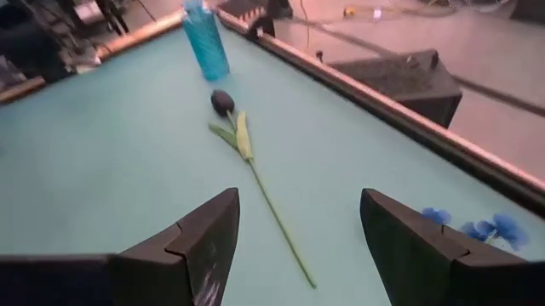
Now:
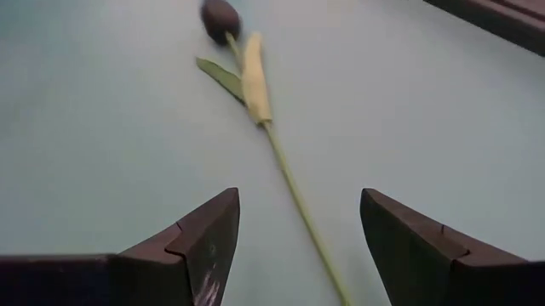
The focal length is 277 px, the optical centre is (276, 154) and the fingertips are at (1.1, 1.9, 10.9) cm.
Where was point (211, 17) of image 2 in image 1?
[217, 102]
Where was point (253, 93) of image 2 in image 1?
[242, 143]
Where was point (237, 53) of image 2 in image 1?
[232, 121]
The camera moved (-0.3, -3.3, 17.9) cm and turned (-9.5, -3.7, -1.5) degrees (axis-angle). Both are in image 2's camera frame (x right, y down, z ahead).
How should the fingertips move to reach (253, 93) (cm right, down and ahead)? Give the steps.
Match in image 1: (242, 143)
Lens distortion: small
Corrected for the turn = (242, 143) rotated by (9.5, 3.7, 1.5) degrees = (260, 96)
Shift in x = 260 − 253 = 7 px, too small to triangulate
Estimated depth ≈ 21.6 cm
Right of the camera = (x − centre x) × depth / focal length = (253 − 276) × 21.6 / 277 = -1.8 cm
Down from the camera = (y − centre y) × depth / focal length = (93 − 154) × 21.6 / 277 = -4.8 cm
Offset = (right, down, depth) − fingertips = (-1.8, -4.8, 21.6) − (1.1, 1.9, 10.9) = (-2.9, -6.7, 10.7) cm
Between the fingers? no
